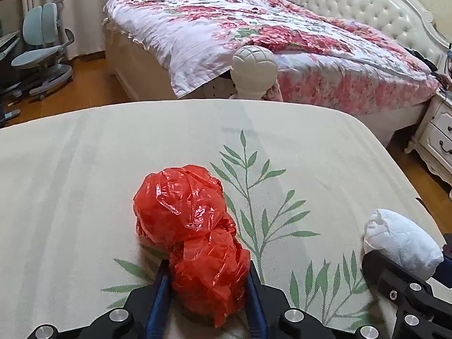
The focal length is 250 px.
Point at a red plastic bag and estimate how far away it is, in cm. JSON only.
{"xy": [178, 203], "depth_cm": 10.1}
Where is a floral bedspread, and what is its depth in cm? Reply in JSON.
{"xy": [345, 66], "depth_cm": 58.1}
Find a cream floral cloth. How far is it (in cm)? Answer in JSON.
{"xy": [7, 232], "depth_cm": 13.6}
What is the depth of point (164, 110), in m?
0.238
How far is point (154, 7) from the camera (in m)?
0.838
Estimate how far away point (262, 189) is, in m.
0.175
